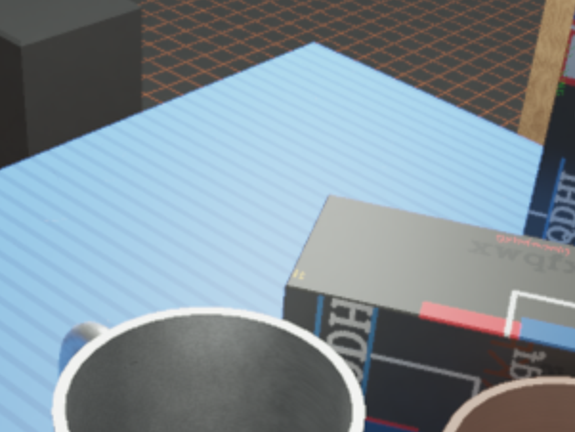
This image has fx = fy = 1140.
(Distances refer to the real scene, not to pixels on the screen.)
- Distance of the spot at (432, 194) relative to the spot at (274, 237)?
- roughly 0.101 meters
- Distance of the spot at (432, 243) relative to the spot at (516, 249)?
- roughly 0.032 meters
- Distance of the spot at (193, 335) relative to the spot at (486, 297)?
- roughly 0.102 meters
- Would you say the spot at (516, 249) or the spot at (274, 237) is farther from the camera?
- the spot at (274, 237)
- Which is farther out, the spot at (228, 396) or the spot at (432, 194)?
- the spot at (432, 194)
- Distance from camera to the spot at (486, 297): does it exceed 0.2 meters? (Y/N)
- Y
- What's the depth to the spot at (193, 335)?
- roughly 0.369 meters
